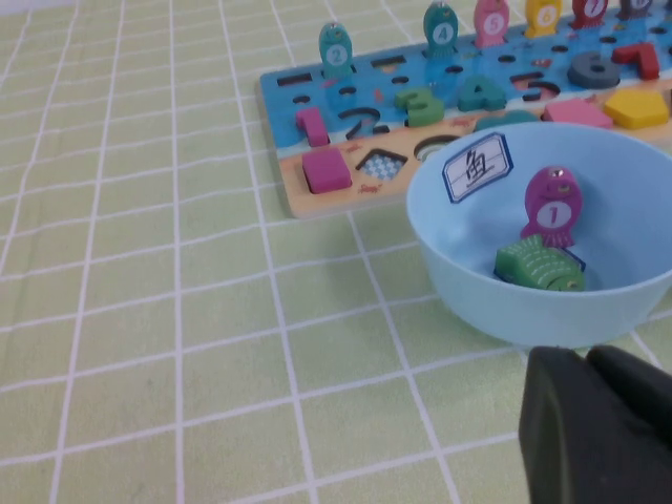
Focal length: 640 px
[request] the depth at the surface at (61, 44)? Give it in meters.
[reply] 0.588
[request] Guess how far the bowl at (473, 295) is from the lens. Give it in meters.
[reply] 0.249
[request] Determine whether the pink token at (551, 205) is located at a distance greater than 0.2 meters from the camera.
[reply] yes
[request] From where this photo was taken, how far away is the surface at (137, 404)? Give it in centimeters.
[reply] 26.9
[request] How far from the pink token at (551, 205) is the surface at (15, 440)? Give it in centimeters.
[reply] 25.1
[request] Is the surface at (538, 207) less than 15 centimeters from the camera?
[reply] no
